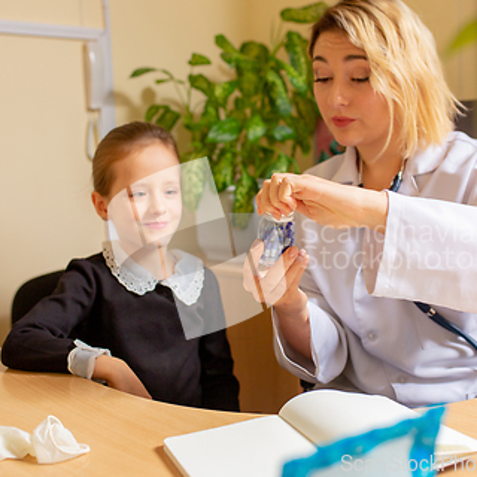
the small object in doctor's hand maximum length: 0.09m
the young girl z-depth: 1.55m
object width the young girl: 0.38m
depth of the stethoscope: 1.41m
